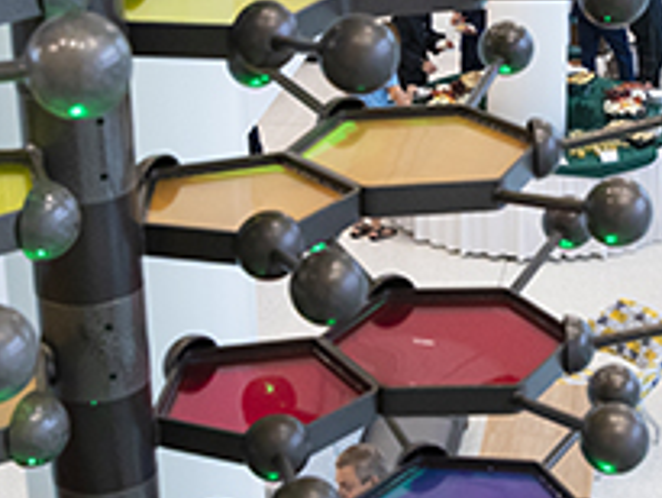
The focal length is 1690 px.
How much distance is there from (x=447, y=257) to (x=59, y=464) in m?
8.20

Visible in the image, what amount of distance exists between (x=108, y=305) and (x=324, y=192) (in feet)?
0.88

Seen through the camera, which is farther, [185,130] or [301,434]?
[185,130]

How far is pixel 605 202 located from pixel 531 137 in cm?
15

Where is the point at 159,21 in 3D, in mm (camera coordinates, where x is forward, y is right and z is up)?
(1681, -167, 224)

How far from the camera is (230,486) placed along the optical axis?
454cm

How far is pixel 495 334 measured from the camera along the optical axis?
6.48ft

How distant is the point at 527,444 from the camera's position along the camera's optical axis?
6.59 m

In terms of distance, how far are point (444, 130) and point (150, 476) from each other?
523mm

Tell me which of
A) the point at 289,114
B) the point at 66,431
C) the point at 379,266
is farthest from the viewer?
the point at 289,114

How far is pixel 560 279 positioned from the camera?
962cm

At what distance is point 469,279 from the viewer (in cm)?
950

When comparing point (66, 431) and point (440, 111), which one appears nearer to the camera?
point (66, 431)

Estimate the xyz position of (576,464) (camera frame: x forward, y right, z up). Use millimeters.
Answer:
(6612, 962, -843)

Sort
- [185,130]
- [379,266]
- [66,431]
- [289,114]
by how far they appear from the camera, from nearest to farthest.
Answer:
[66,431] < [185,130] < [379,266] < [289,114]

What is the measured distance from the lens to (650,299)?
9.19 m

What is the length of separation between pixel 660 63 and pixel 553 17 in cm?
240

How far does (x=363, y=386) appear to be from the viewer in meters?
1.84

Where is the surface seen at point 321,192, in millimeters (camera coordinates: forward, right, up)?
(1831, -10, 61)

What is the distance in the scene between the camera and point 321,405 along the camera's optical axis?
1.89 meters

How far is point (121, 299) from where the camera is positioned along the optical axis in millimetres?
1718

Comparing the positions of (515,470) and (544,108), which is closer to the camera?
(515,470)

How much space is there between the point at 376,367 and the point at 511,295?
224 millimetres
